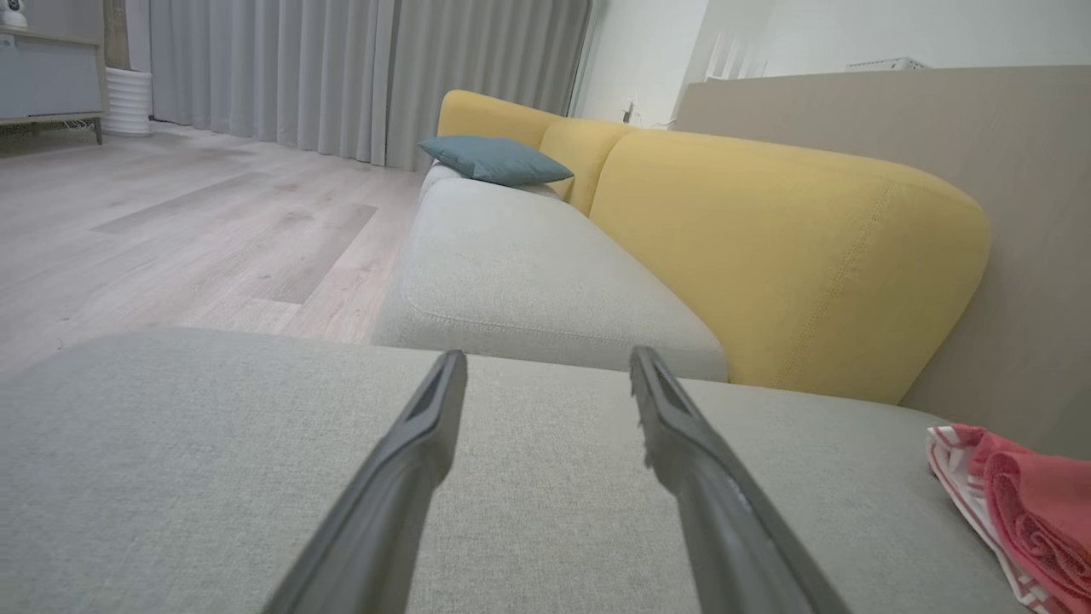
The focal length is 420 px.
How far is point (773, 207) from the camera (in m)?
0.716
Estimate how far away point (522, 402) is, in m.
0.355
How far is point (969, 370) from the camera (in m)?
0.656
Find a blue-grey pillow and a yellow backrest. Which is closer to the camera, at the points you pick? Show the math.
Blue-grey pillow: pixel (498, 160), depth ≈ 157.4 cm
Yellow backrest: pixel (816, 248), depth ≈ 61.9 cm
Compare the depths: 61.9 < 157.4
Answer: yellow backrest
